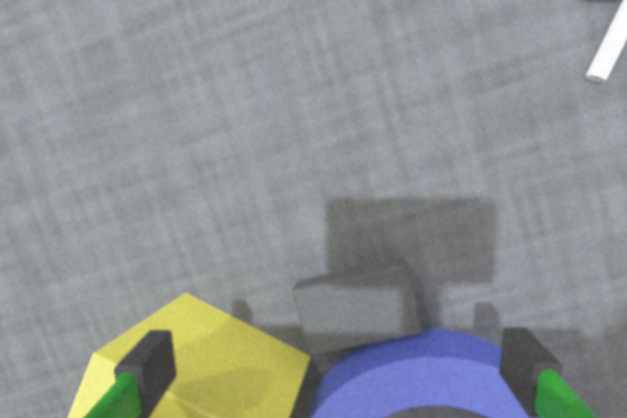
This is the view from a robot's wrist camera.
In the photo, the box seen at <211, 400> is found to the left of the gripper.
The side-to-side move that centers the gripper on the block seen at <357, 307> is 0.8 cm to the right.
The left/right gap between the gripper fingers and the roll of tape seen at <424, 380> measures 3.1 cm to the right.
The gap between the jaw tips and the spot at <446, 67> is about 10.9 cm.
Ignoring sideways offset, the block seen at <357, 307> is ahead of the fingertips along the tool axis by 3.7 cm.
